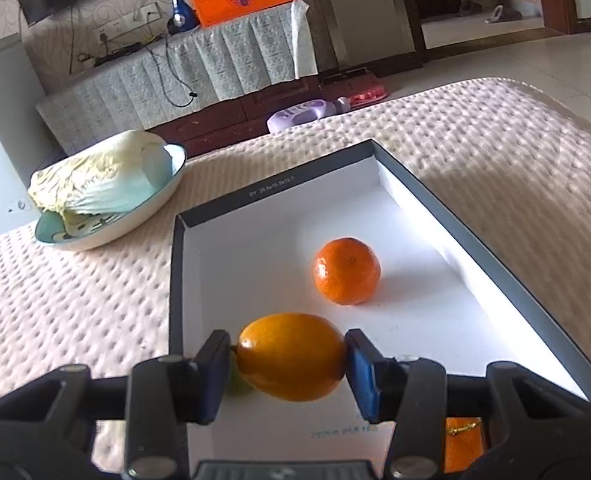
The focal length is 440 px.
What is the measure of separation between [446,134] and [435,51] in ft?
6.610

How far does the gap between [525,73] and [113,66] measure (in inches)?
71.78

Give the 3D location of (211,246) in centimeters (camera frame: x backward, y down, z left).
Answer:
(-35.8, 0.6, 6.8)

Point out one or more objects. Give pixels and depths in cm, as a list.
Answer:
- yellow-orange fruit (291, 356): 12.1 cm
- white tray (278, 228): 35.9 cm

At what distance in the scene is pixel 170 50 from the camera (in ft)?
5.259

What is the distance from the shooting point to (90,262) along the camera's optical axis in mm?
426

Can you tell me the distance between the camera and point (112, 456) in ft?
0.737

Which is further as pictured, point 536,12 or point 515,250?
point 536,12

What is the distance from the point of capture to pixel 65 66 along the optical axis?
1980 mm

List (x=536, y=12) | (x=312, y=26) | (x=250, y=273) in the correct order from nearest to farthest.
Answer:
(x=250, y=273) → (x=312, y=26) → (x=536, y=12)

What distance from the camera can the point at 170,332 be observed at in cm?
23.5

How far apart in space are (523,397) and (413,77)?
2.156 metres

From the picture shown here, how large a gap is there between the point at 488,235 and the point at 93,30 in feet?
7.349

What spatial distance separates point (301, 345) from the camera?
0.122 m

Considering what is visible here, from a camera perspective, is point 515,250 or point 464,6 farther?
point 464,6

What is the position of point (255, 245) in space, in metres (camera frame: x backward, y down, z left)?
(-0.349, 0.004, 0.031)

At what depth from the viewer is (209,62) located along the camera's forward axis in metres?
1.645

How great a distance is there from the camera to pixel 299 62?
1.671 meters
